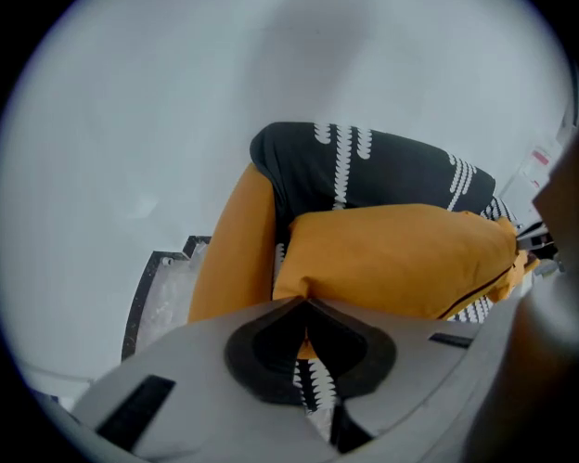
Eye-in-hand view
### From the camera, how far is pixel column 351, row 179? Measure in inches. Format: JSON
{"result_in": 15.4}

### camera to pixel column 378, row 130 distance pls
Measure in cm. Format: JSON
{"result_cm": 34.1}

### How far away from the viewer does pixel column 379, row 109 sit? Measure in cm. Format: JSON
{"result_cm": 29.0}

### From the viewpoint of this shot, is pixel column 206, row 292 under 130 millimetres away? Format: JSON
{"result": false}

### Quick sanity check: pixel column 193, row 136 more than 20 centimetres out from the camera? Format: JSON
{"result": true}

